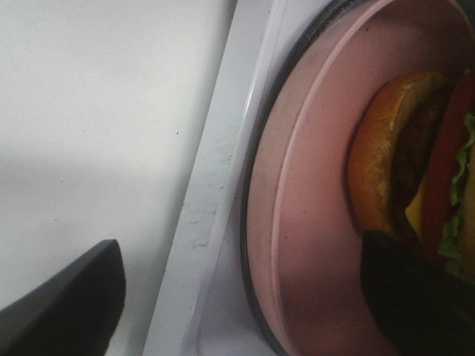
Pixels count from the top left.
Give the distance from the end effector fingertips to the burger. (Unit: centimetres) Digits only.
10.4
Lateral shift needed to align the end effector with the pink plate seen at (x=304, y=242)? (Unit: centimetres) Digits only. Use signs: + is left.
-3.7
